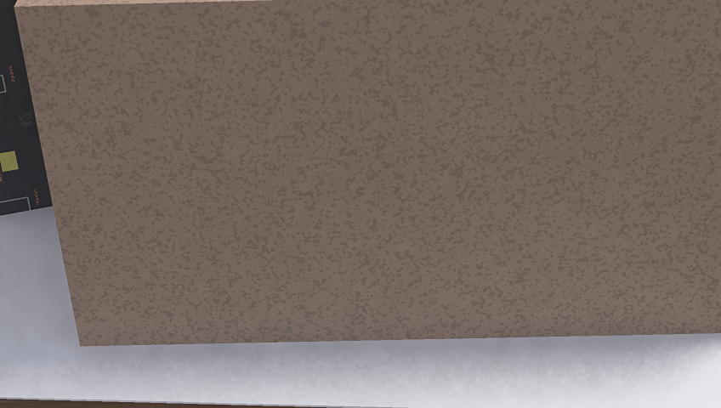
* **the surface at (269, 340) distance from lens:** 75.5 cm.
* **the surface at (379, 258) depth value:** 72.2 cm.
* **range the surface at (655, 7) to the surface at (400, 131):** 14.4 cm.
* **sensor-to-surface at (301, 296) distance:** 73.7 cm.
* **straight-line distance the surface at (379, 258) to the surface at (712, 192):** 18.6 cm.
